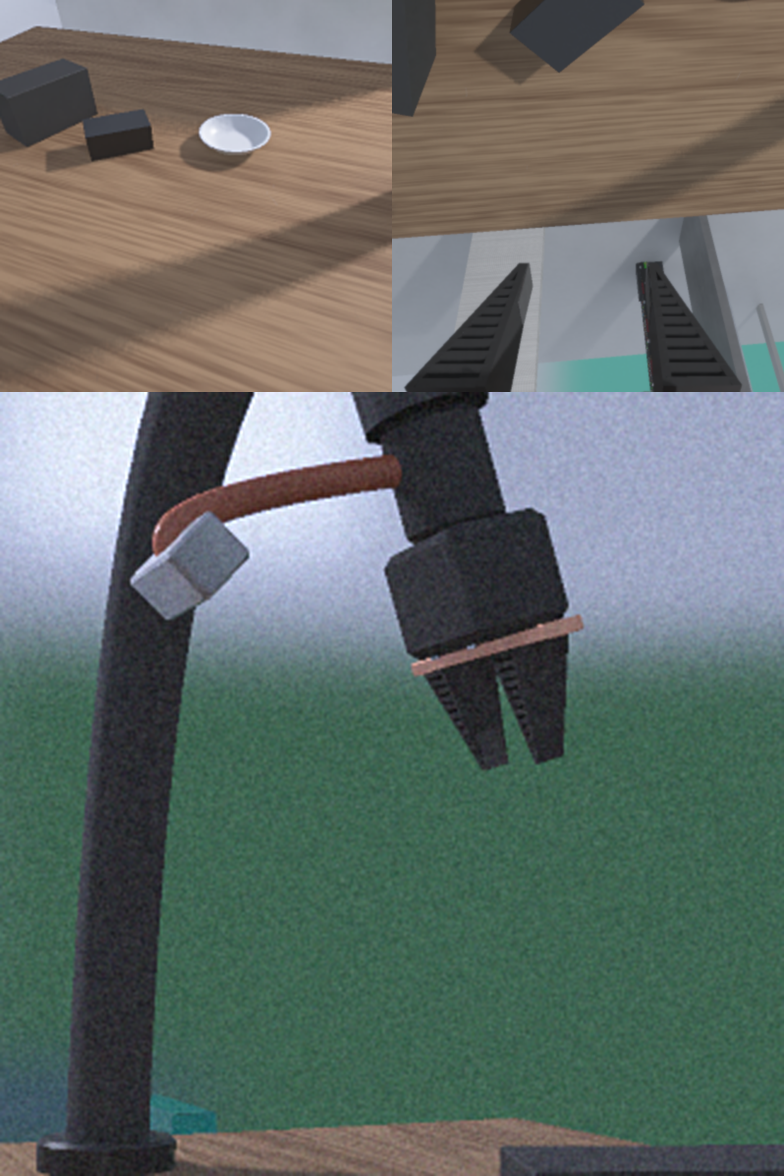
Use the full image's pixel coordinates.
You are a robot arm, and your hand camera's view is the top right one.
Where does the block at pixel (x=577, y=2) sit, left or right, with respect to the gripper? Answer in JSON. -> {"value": "left"}
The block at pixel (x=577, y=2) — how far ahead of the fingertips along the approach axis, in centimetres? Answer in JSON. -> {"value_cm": 17.0}
